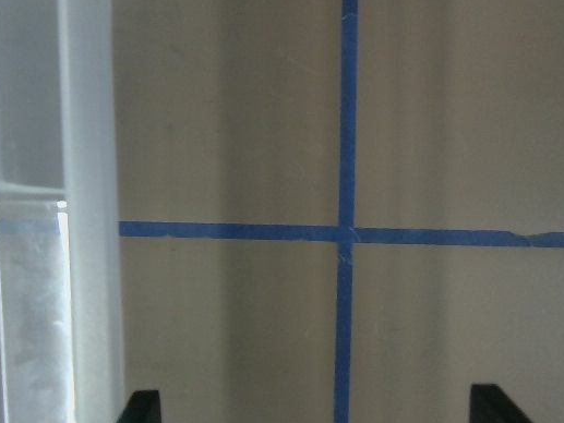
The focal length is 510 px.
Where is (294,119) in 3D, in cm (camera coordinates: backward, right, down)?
(-32.6, 0.8, -5.9)

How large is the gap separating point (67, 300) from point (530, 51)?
0.34 metres

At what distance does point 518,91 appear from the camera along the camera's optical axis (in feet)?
1.05

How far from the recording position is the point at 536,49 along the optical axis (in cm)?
31.7

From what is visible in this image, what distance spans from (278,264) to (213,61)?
138 millimetres

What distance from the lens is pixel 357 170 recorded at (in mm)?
327

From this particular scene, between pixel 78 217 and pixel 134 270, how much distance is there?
0.05 metres

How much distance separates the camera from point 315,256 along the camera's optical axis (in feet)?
1.09

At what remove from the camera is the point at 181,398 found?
34.2 centimetres

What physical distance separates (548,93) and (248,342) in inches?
9.80

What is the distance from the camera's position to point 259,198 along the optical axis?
0.33m

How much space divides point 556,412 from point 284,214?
22.1 centimetres

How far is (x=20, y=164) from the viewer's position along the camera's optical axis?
0.33m

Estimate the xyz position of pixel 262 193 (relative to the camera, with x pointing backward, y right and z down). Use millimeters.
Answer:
(-330, -13, -12)

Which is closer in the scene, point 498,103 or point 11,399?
point 498,103

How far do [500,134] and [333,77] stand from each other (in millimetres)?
111

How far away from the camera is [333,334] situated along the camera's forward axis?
13.19 inches

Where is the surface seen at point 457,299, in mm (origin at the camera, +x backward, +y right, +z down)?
(-331, 114, 57)

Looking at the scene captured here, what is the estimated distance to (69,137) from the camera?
33.1cm
